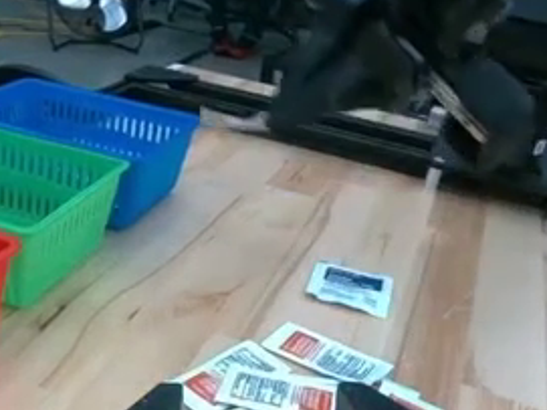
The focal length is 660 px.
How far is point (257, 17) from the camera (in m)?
3.96
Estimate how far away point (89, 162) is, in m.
0.41
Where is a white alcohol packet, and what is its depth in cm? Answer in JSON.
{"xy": [295, 344], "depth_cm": 35.6}
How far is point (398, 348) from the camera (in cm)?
36.5
